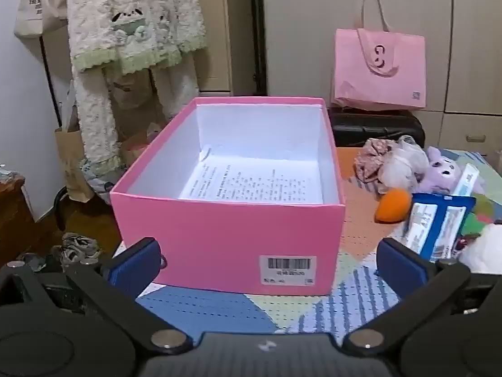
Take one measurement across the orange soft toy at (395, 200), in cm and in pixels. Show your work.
Real size ≈ 4.6 cm
Edges: (388, 223), (400, 188)
Size in pixels = √((400 - 388)² + (223 - 188)²) = 37 px
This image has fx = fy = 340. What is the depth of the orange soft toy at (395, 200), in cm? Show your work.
Distance = focal length × real size / size in pixels = 340 × 4.6 / 37 = 42.3 cm
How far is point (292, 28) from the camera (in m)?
1.123
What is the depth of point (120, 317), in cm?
6.6
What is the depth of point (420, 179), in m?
0.447
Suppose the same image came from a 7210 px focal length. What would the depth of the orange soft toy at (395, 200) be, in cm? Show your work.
Distance = focal length × real size / size in pixels = 7210 × 4.6 / 37 = 896.4 cm
